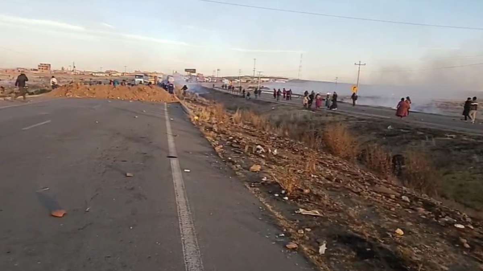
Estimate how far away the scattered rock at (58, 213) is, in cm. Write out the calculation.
Edges: (50, 213), (66, 213)
True span ≈ 19.5 cm
Span in pixels = 66 - 50 = 16 px
Focal length ≈ 440 px
Distance from the camera = focal length · true span / span in pixels = 440 · 19.5 / 16 = 536.2 cm
